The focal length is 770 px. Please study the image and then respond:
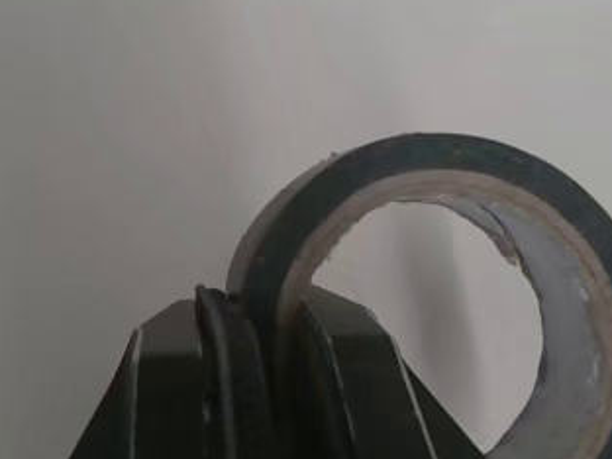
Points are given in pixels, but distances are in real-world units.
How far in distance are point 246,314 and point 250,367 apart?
1.1cm

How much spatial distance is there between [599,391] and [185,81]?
8.2 cm

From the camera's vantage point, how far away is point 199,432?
0.215ft

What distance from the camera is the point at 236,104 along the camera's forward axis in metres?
0.136

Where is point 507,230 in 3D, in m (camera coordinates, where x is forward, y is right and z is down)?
(0.110, 0.027, 0.000)

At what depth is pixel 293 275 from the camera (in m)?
0.088

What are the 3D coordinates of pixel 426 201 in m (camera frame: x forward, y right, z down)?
(0.103, 0.015, -0.004)

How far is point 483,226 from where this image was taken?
4.49 inches

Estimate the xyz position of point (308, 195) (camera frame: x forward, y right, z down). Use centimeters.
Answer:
(9.2, 0.0, -0.4)

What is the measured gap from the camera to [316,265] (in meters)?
0.092

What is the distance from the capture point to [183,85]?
0.444 ft

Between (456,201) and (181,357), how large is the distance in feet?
0.154

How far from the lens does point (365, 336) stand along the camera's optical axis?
0.259 ft

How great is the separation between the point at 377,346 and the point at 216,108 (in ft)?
0.231

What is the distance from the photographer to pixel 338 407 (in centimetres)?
6.9

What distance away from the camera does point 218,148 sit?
0.438ft
